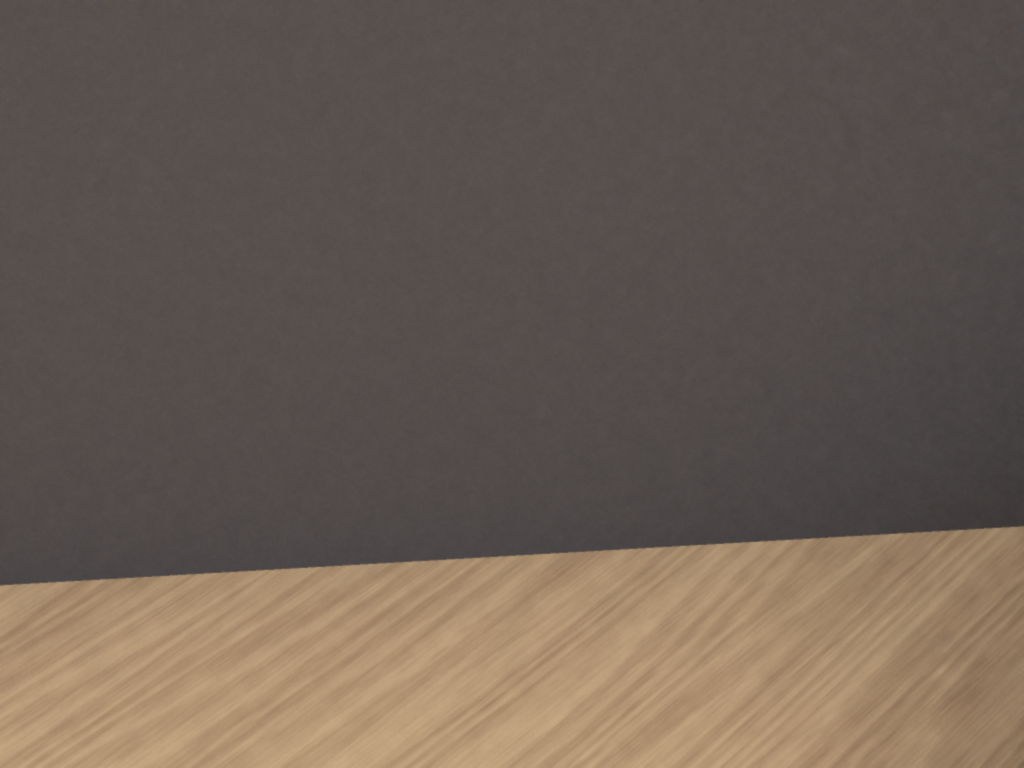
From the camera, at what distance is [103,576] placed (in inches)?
17.90

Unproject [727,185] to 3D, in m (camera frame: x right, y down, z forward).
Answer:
(0.046, -0.042, 0.377)

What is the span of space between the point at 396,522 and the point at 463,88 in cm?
13.7

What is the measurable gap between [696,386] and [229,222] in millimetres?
120

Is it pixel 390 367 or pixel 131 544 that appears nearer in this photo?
pixel 390 367

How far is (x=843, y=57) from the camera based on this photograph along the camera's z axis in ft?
1.165

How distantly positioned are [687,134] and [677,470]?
10.8cm

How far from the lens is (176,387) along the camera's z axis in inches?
16.00

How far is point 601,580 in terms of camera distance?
46.0cm

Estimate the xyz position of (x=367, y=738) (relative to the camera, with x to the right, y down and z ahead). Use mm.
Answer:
(-35, 85, 426)

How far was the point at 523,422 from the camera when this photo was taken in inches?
16.79

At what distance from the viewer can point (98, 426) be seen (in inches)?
16.27

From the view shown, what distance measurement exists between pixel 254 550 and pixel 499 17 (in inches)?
6.73

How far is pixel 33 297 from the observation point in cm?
38.2

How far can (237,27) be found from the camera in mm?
336

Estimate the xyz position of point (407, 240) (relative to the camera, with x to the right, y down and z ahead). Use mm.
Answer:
(-22, -31, 380)

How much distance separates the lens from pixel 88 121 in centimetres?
34.9

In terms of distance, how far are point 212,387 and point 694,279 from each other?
4.42 inches

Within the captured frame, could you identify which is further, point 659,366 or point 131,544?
point 131,544

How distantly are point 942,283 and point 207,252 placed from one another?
165mm

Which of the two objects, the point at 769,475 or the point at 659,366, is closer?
the point at 659,366
